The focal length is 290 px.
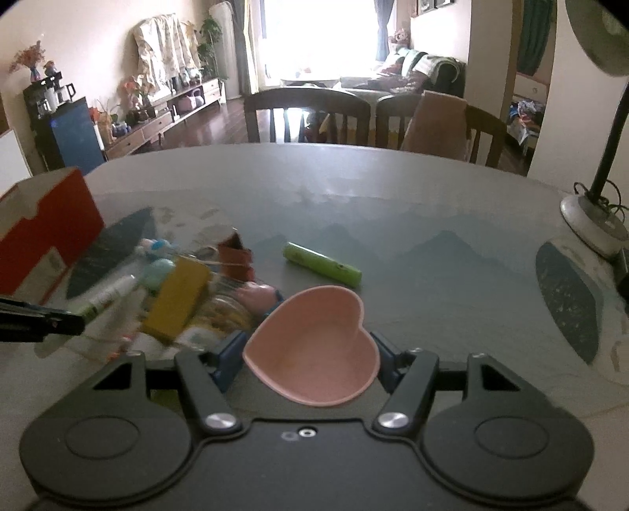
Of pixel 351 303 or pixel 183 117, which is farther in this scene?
pixel 183 117

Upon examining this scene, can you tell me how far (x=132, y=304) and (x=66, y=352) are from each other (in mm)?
96

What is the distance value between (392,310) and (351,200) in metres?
0.176

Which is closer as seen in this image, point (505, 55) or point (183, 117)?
point (505, 55)

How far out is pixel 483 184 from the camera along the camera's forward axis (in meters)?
0.404

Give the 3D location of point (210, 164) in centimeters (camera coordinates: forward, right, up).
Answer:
(47.8, -17.3, 18.8)

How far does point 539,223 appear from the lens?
335 millimetres

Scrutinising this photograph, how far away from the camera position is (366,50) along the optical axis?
3432mm

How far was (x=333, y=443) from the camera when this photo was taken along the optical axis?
5.2 cm

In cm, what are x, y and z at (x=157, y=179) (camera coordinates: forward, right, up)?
(46.4, -27.1, 16.6)

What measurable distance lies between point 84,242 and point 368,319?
388 millimetres

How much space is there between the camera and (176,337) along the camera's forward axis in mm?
203

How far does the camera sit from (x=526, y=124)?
214.5cm

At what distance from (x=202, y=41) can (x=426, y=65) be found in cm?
338.5

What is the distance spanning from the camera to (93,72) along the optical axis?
175.8 centimetres

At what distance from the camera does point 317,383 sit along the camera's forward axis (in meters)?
0.118

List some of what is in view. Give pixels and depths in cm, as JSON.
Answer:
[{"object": "round table", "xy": [433, 204], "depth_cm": 36.3}, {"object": "green tube", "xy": [322, 263], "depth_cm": 27.4}, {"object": "pink heart-shaped dish", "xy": [315, 346], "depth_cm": 13.2}]

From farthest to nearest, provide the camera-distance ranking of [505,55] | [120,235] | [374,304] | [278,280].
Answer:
[505,55] → [120,235] → [278,280] → [374,304]
